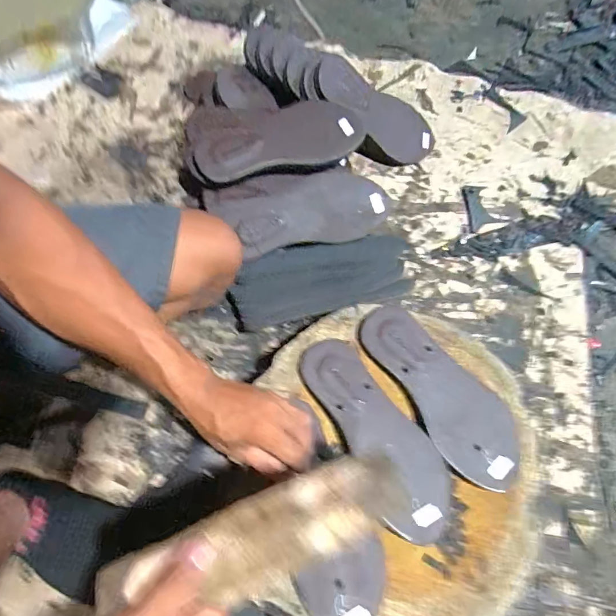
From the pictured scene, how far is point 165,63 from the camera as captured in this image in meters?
0.80

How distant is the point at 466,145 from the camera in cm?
76.4

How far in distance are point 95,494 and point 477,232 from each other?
0.68 meters

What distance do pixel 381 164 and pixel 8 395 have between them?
0.65m

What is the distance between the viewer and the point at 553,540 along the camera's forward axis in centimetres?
49.2

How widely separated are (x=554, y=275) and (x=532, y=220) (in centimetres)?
10.8

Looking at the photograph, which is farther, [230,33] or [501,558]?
[230,33]

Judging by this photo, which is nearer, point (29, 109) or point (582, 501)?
point (582, 501)

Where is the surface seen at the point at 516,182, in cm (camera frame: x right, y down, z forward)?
(35.7, -21.0, 73.0)

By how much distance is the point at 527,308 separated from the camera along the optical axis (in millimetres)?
629

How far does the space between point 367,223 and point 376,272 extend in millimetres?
88

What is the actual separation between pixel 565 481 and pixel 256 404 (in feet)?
1.42

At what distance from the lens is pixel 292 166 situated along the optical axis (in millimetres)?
596

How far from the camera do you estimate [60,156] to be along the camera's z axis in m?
0.68

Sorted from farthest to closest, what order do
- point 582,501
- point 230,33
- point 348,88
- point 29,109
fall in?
point 230,33 → point 29,109 → point 348,88 → point 582,501

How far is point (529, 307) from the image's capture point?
630mm

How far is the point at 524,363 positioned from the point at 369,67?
2.076 ft

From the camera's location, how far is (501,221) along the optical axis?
70.0 centimetres

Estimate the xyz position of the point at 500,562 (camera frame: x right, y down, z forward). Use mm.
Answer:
(202, 269, 408)

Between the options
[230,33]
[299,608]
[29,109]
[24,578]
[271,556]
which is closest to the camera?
[271,556]

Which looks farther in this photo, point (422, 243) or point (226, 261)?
point (422, 243)

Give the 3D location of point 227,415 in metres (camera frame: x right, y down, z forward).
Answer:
(-0.079, 0.105, 0.376)

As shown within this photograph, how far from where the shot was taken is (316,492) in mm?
305
